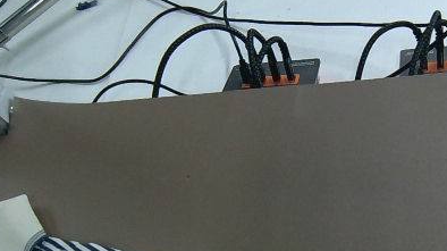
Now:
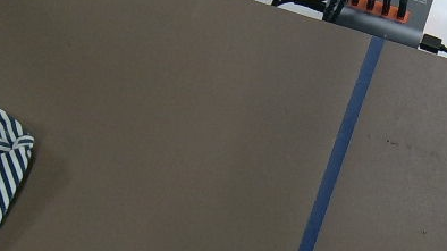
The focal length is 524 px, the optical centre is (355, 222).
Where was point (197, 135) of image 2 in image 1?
[341, 214]
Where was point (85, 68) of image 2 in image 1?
[210, 191]
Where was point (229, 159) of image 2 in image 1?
[381, 225]
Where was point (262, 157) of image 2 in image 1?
[414, 212]
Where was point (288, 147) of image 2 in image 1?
[436, 193]
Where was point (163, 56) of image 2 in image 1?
[281, 155]
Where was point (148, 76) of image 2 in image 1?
[272, 178]
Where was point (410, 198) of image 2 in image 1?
out of view
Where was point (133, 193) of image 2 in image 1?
out of view
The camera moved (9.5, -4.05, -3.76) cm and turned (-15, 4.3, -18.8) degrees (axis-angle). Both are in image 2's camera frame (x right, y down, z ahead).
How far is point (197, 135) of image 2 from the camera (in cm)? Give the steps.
Match in image 1: (341, 214)
Lens distortion: small
Without the rotation = (341, 214) rotated by (15, -4.3, 18.8) degrees = (327, 64)
Shift in x = 327 - 197 = 130 px
Pixels from centre = 327 - 355 = -28 px
Depth = (focal length * move right - pixels from centre * move ahead) / shift = (524 * 9.5 - (-28) * (-3.76)) / 130 = (4978 - 105.28) / 130 = 4872.72 / 130 = 37.5 cm
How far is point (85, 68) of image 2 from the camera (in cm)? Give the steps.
Match in image 1: (210, 191)
Lens distortion: small
Without the rotation = (210, 191) rotated by (15, -4.3, 18.8) degrees = (199, -10)
Shift in x = 199 - 85 = 114 px
Pixels from centre = 199 - 355 = -156 px
Depth = (focal length * move right - pixels from centre * move ahead) / shift = (524 * 9.5 - (-156) * (-3.76)) / 114 = (4978 - 586.56) / 114 = 4391.44 / 114 = 38.5 cm
